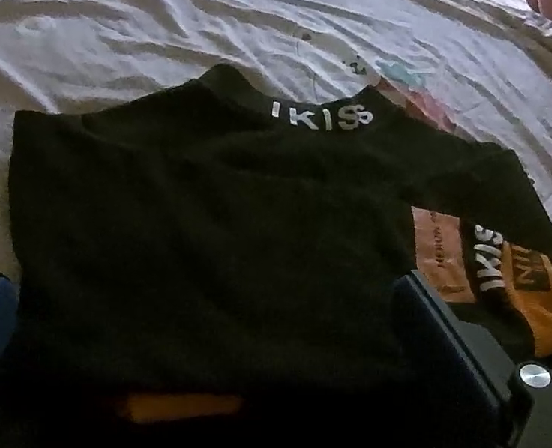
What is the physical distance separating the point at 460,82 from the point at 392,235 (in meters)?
0.269

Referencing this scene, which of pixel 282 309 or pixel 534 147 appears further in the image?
pixel 534 147

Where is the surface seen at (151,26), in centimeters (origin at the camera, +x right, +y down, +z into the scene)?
(-10.1, -16.4, 35.1)

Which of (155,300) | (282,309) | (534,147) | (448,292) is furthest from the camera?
(534,147)

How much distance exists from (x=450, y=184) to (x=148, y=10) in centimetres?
29.2

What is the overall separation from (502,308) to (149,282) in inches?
8.36

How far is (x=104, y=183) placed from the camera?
23.4 centimetres

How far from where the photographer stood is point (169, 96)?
0.943 ft

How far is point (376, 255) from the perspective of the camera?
0.872 ft

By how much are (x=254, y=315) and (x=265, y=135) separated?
13.3cm

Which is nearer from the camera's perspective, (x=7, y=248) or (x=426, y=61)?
(x=7, y=248)

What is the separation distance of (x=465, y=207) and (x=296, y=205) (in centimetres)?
13.9

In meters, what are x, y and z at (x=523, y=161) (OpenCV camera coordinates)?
(0.247, -0.052, 0.410)

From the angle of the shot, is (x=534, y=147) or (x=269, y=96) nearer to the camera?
(x=269, y=96)

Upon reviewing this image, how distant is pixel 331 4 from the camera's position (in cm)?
46.8

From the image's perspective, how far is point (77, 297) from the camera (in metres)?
0.185

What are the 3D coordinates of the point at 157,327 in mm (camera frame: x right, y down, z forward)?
(-49, 45, 190)

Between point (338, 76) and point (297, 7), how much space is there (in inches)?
4.45

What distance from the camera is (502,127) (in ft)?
1.417

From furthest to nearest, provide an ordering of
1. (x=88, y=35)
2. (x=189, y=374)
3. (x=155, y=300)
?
(x=88, y=35) → (x=155, y=300) → (x=189, y=374)

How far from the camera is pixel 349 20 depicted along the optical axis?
1.519 ft

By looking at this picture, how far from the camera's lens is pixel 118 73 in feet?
0.993

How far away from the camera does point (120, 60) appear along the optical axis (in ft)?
1.023
